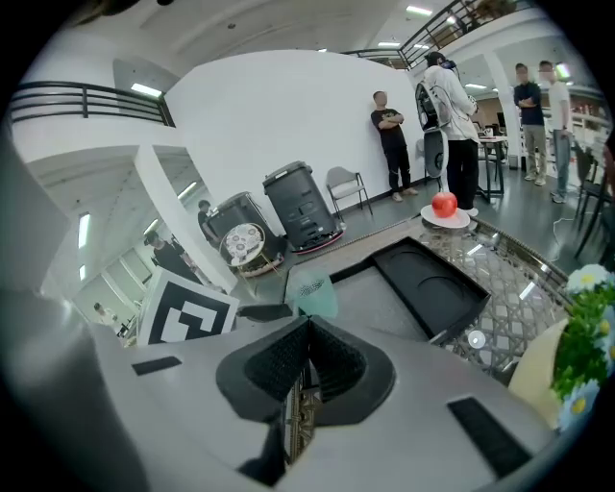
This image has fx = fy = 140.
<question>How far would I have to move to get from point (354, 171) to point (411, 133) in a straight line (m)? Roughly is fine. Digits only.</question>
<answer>1.3</answer>
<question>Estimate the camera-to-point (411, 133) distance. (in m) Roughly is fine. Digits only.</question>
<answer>1.8</answer>
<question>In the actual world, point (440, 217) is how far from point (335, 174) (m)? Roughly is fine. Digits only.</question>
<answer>2.0</answer>
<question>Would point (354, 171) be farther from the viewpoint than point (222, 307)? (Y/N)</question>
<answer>Y</answer>
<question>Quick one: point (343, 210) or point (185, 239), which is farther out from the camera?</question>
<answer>point (343, 210)</answer>
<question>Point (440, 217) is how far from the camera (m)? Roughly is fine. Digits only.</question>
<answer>0.3</answer>
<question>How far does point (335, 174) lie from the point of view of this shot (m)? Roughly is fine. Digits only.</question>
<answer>2.1</answer>
